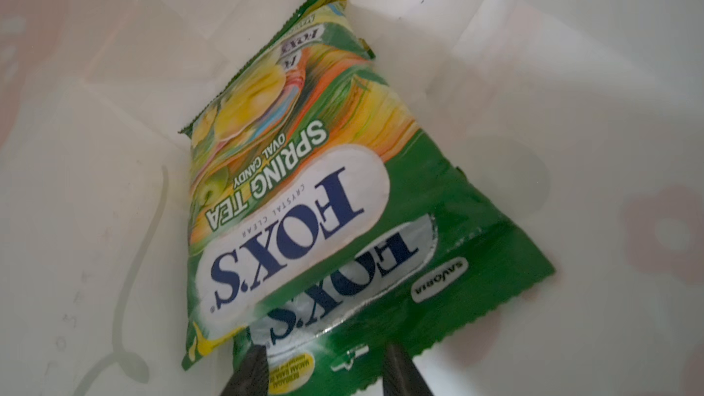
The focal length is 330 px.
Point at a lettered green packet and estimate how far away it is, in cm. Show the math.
Location: (352, 250)
Endpoints: (189, 317), (427, 135)
Apparent span = sqrt((427 - 189)^2 + (317 - 135)^2) = 300 px
Physical span: about 12.8 cm
Distance from the camera = focal length * physical span / apparent span = 330 * 12.8 / 300 = 14.1 cm
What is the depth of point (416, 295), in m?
0.129
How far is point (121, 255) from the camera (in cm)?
15.5
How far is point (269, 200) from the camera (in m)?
0.154
